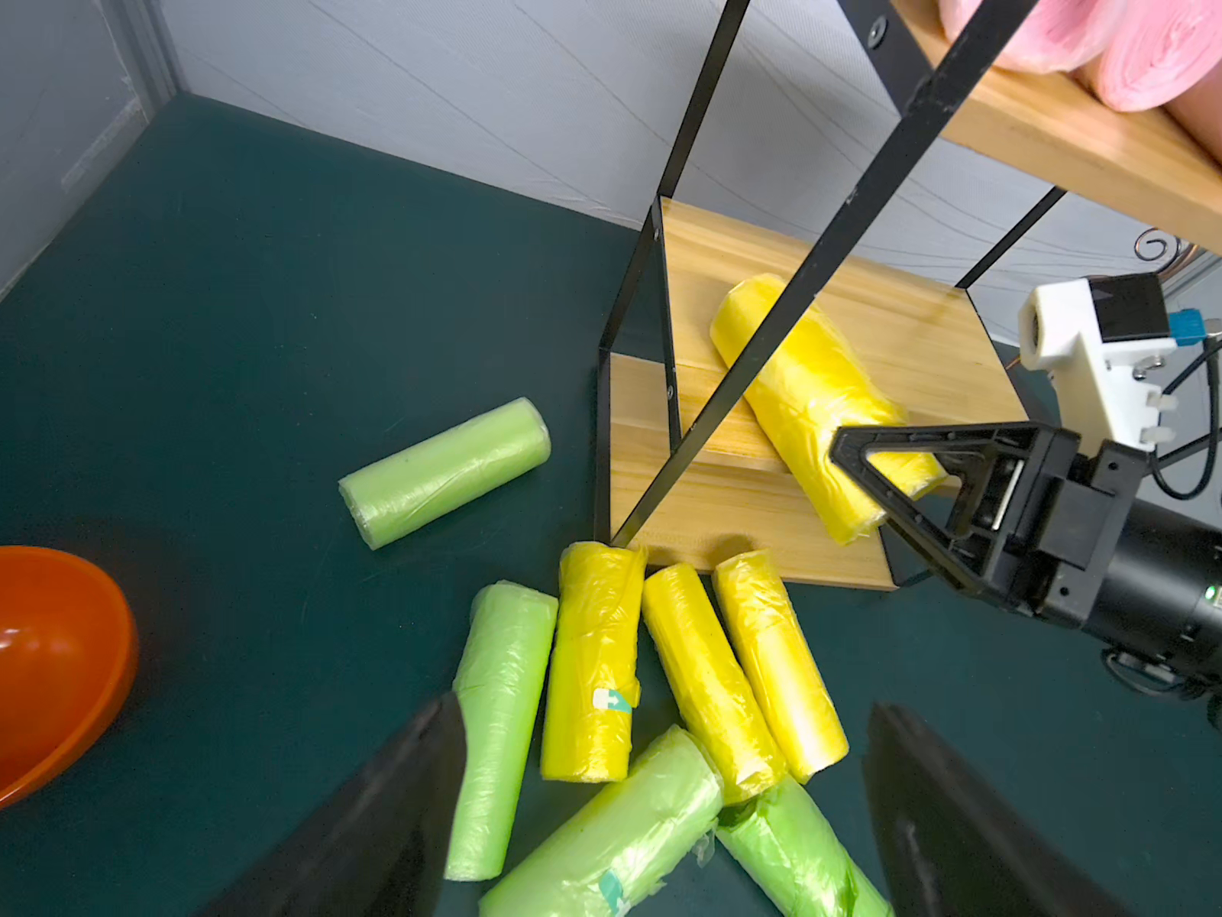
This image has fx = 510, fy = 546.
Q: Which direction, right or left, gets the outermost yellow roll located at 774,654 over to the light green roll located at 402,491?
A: left
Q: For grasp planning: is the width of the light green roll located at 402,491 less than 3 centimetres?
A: no
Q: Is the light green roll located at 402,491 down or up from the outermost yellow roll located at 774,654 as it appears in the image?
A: up
